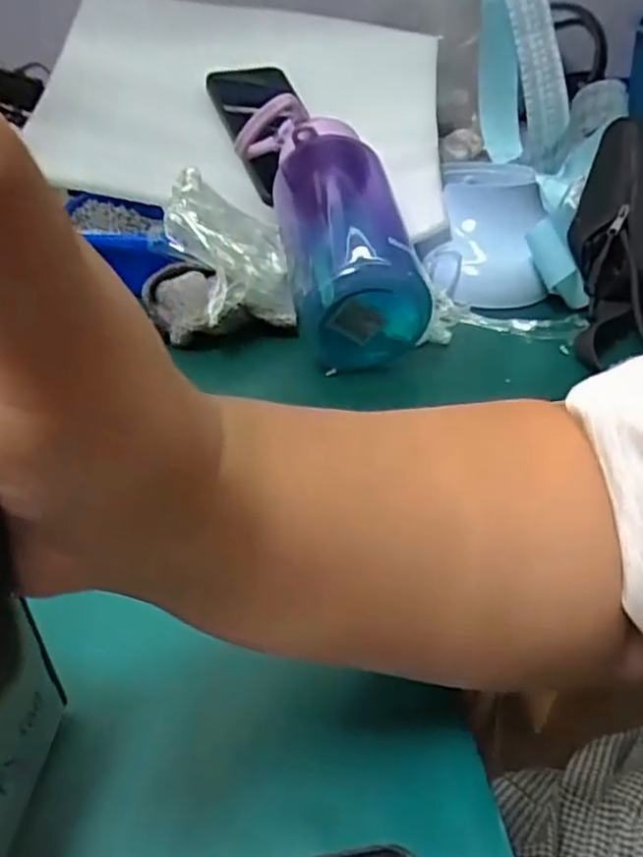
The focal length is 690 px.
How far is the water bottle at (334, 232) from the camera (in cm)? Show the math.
Opposite edges: (285, 93), (386, 364)
Physical size: about 20.8 cm
Apparent size = sqrt((386 - 285)^2 + (364 - 93)^2) = 289 px
Depth = focal length * physical size / apparent size = 690 * 20.8 / 289 = 49.7 cm
